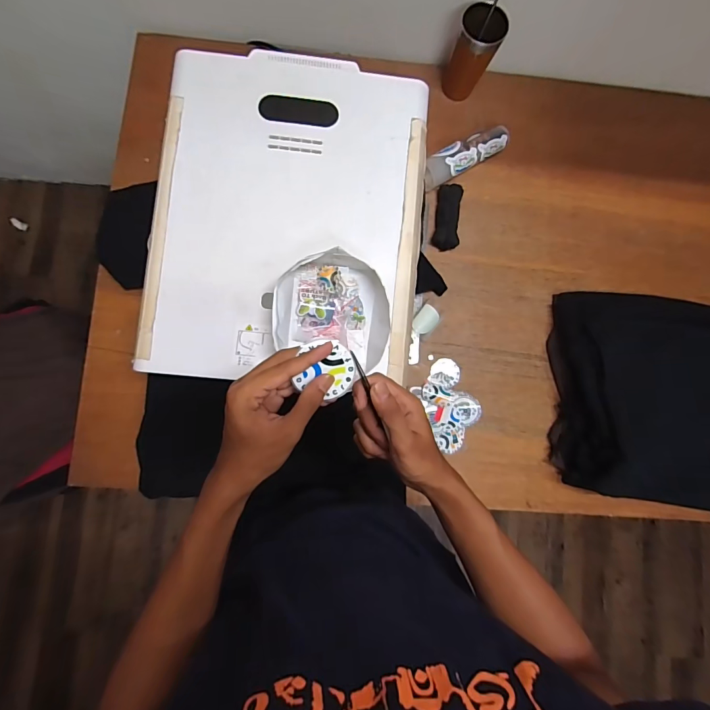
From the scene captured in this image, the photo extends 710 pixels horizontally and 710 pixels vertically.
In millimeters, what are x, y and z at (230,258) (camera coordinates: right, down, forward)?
(-188, -147, 566)

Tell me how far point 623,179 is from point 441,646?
36.82 inches

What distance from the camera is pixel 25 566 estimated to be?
1338mm

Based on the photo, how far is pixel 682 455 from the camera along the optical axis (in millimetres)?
674

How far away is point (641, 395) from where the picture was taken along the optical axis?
0.69 metres

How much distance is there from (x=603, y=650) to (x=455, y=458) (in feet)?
4.75

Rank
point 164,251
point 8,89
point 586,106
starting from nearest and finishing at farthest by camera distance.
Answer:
point 164,251 → point 586,106 → point 8,89

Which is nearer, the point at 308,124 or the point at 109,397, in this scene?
the point at 308,124

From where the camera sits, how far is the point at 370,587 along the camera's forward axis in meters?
0.35

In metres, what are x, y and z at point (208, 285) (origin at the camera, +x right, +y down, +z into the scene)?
(-0.219, -0.106, 0.563)

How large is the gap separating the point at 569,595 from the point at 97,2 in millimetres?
2902

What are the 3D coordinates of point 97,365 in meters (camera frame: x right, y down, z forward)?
(-0.471, 0.017, 0.685)

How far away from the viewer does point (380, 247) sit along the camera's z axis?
1.925ft

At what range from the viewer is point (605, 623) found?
1.56 meters

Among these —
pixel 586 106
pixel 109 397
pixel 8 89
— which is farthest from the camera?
pixel 8 89

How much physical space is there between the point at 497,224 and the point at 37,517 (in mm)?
1712

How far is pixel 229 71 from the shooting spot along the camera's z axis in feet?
1.89

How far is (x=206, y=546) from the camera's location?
34.5cm

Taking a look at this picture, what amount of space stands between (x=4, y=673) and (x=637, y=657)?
7.673 feet

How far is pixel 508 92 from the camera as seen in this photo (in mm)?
796

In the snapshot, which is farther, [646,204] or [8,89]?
[8,89]

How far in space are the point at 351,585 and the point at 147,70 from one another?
96.9cm

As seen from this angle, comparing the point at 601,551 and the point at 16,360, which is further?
the point at 601,551
